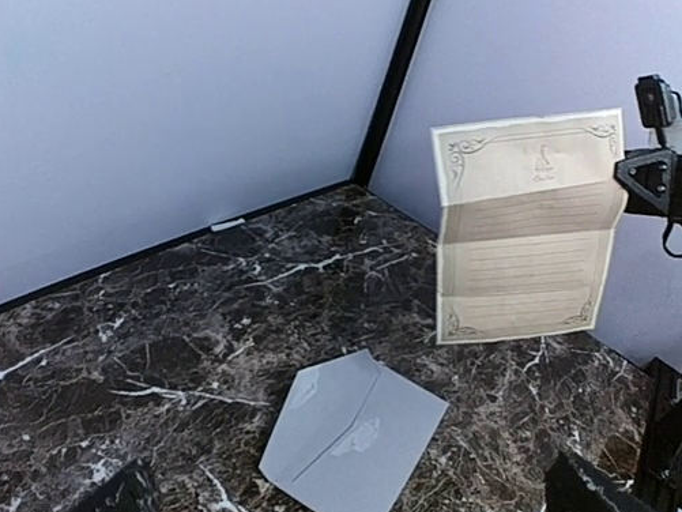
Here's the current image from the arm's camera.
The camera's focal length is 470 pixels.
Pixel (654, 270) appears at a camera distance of 0.708 m.
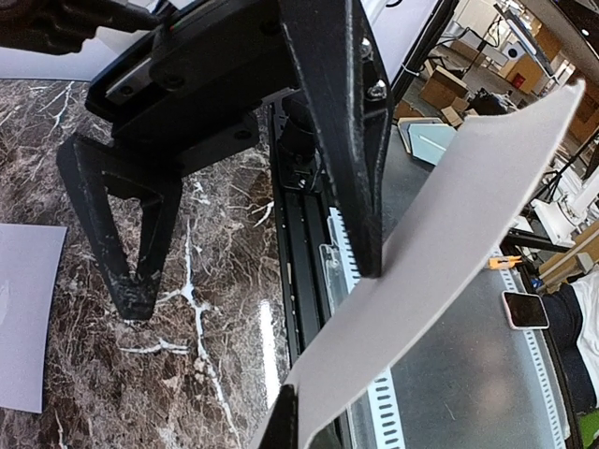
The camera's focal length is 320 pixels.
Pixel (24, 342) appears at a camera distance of 0.233 m.
